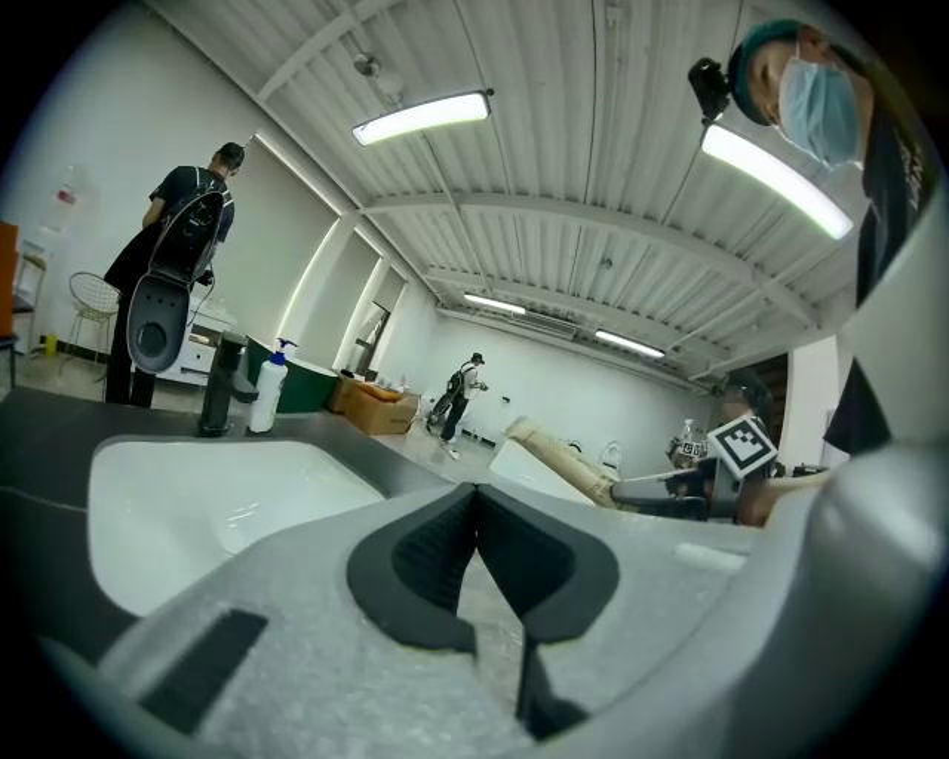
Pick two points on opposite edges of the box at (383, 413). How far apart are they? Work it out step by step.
True span ≈ 93.5 cm
Edges: (346, 411), (412, 416)
Span in the image = √((412 - 346)² + (416 - 411)²) = 66 px
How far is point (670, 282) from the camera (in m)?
2.090
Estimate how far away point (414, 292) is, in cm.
446.6
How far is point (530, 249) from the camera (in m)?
2.730
